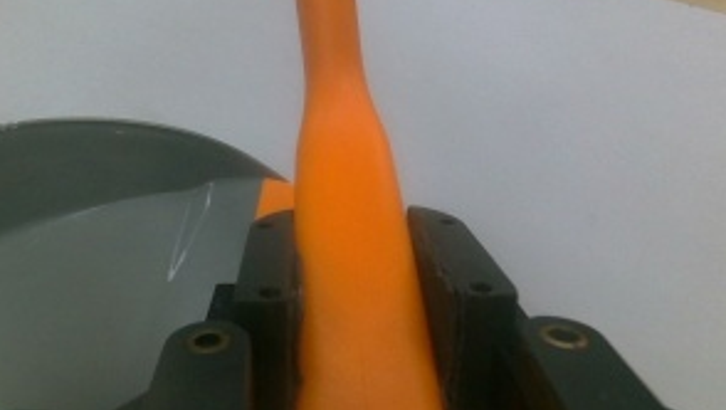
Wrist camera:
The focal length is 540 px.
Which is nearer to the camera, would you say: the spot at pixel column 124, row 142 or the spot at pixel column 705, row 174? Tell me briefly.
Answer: The closer one is the spot at pixel column 124, row 142.
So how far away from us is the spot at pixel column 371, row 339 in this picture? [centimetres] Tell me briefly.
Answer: Estimated at 9cm.
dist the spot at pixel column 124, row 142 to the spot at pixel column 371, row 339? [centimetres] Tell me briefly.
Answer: It's about 14cm.
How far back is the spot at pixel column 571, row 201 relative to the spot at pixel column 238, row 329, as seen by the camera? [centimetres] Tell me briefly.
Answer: It's 14cm deeper.
